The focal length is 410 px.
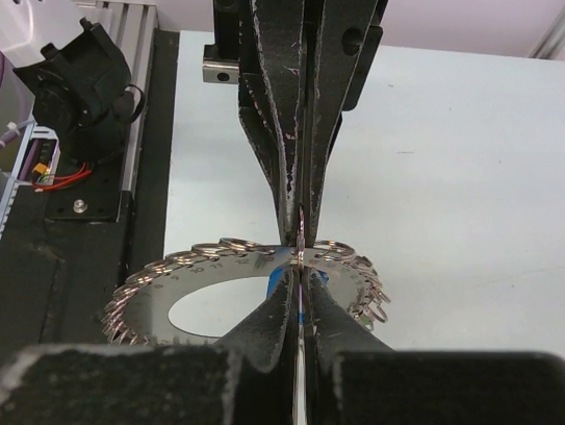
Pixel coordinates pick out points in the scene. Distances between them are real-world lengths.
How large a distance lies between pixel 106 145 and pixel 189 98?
15.5 centimetres

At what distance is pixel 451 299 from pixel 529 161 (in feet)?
0.942

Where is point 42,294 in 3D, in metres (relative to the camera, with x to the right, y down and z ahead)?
(-0.229, 0.078, 0.395)

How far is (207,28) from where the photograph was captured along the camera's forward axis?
0.716 meters

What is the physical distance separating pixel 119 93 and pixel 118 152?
0.087 metres

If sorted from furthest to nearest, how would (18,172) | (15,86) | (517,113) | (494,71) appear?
1. (494,71)
2. (517,113)
3. (15,86)
4. (18,172)

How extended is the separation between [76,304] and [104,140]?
0.588ft

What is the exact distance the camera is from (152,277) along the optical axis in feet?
0.587

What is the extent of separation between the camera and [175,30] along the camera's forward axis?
2.347ft

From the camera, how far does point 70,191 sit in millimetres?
458

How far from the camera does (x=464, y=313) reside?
44.2 cm

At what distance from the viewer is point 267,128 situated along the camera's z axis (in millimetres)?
178

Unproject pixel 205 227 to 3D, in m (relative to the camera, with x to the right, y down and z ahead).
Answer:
(-0.086, 0.017, 0.464)

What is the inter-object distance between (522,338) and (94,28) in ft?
1.778

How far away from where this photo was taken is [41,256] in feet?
1.366

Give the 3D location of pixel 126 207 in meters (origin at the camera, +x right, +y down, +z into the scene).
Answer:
(-0.172, -0.005, 0.459)

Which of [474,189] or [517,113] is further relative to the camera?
[517,113]

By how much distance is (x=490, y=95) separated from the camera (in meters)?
0.669

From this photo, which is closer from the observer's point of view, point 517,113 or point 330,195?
point 330,195

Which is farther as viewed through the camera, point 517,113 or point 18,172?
point 517,113

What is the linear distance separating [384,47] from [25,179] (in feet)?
1.903

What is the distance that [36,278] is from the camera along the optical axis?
1.323 feet

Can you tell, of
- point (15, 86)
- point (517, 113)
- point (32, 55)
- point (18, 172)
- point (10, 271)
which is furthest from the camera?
point (517, 113)
